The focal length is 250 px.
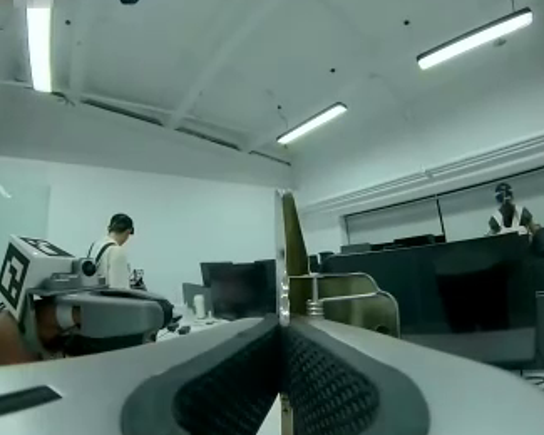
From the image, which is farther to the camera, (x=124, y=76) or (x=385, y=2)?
(x=124, y=76)

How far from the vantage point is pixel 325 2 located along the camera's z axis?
1.90 metres

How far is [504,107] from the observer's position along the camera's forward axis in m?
2.41

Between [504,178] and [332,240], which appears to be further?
[332,240]

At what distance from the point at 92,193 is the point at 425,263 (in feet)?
12.10

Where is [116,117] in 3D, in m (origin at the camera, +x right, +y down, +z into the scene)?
(-2.417, -1.483, 3.346)

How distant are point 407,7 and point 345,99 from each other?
1.71m

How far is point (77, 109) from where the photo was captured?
9.694 feet

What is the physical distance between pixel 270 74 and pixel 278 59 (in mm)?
298

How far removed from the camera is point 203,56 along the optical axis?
8.559 ft

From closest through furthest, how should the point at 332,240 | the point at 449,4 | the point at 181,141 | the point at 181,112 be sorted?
the point at 449,4
the point at 181,112
the point at 181,141
the point at 332,240

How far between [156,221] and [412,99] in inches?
171.94

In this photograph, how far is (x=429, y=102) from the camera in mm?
3182

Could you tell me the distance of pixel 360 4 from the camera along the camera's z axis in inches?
74.50

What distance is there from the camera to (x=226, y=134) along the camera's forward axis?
4509mm

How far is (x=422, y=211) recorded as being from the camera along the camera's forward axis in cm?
369.7

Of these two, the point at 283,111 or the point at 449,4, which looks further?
the point at 283,111

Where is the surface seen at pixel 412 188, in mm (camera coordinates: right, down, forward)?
(2081, -406, 3390)

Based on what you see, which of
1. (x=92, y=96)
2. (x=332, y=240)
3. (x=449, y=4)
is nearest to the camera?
(x=449, y=4)

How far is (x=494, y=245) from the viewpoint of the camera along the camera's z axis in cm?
52.2

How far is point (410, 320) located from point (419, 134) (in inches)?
143.46

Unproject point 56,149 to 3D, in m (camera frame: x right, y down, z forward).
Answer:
(-2.896, -0.834, 2.701)

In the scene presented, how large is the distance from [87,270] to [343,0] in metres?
2.85
